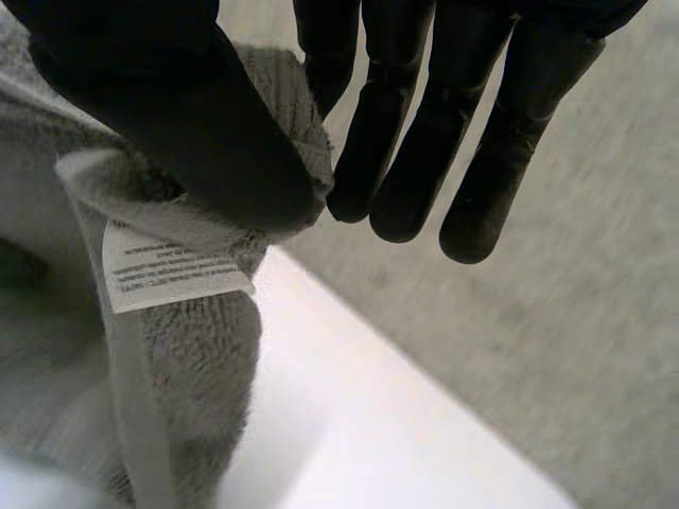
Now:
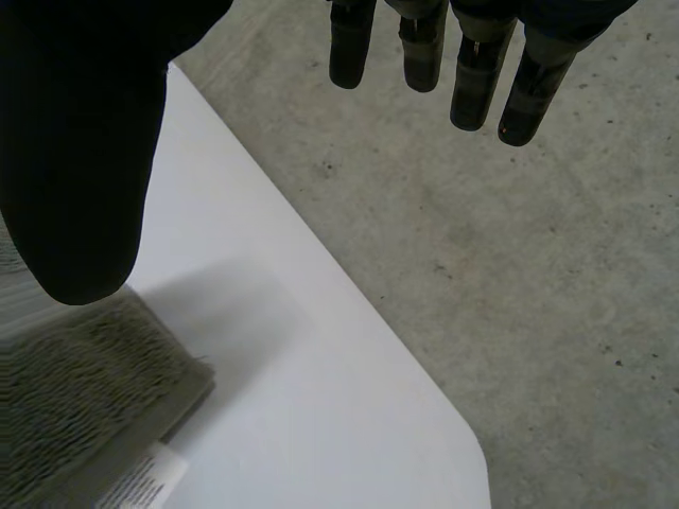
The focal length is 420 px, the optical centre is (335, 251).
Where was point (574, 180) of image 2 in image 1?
[600, 252]
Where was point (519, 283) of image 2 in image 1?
[574, 349]
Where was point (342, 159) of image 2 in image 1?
[393, 267]
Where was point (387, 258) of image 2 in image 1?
[449, 344]
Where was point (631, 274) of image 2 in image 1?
[678, 325]
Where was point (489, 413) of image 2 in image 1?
[578, 476]
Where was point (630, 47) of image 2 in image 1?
[617, 139]
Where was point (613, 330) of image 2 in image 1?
[677, 379]
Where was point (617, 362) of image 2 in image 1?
out of view
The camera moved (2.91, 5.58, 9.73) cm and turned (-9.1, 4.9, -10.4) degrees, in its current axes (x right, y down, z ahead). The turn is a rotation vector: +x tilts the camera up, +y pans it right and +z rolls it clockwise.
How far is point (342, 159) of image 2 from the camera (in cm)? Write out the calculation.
Same point in image 1: (393, 267)
Lens distortion: small
With the camera's turn undone = (393, 267) rotated by (9.1, -4.9, 10.4) degrees = (359, 207)
Disparity in y = 207 - 159 = 48 px
Pixels from centre = 207 - 251 = -44 px
Depth = (focal length × move down - pixels from centre × move ahead) / disparity = (420 × 5.58 - (-44) × 9.73) / 48 = (2343.6 - (-428.12)) / 48 = 2771.72 / 48 = 57.7 cm
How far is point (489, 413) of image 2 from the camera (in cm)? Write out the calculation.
Same point in image 1: (578, 476)
Lens distortion: small
With the camera's turn undone = (578, 476) rotated by (9.1, -4.9, 10.4) degrees = (484, 422)
Disparity in y = 422 - 413 = 9 px, too small to triangulate
Depth by eye ≈ 58.3 cm
